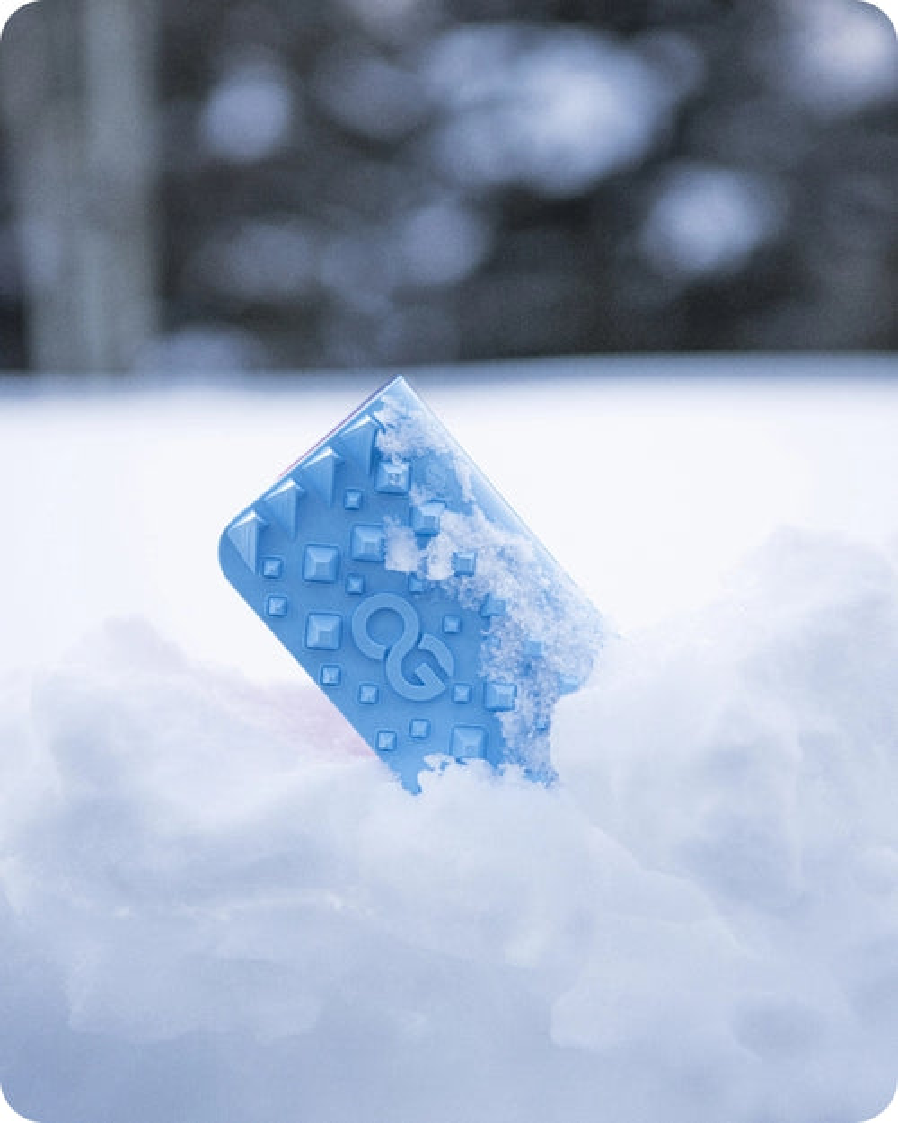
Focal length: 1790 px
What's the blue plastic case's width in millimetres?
64 millimeters
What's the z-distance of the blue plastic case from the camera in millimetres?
444 millimeters
